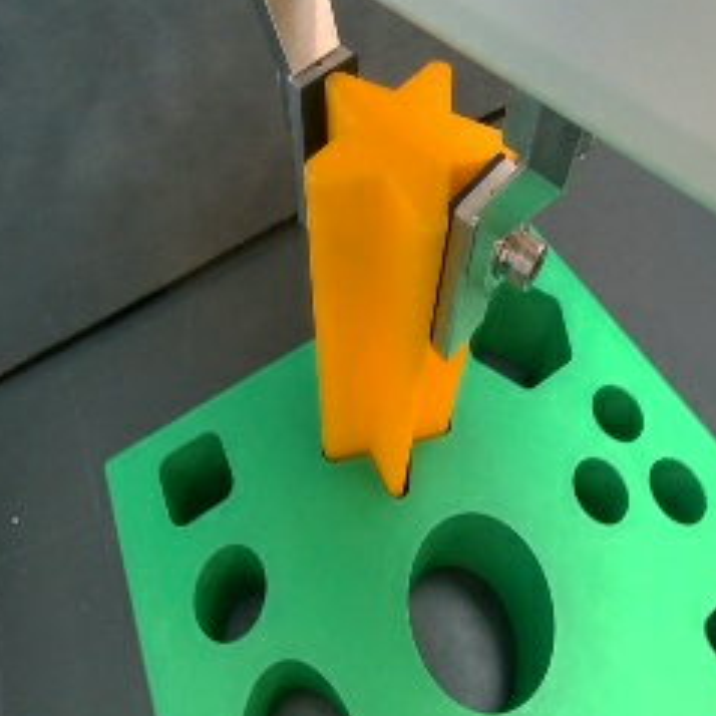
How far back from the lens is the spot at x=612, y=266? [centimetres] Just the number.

32.3

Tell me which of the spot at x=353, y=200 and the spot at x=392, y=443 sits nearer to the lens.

spot at x=353, y=200

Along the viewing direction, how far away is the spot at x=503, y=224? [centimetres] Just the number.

10.9

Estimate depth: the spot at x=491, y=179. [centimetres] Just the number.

11.5

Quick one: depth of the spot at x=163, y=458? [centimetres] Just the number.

20.3

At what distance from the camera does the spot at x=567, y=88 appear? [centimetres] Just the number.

7.3

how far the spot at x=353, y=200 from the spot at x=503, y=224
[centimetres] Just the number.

3.8

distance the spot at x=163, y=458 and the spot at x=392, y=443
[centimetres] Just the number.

10.1

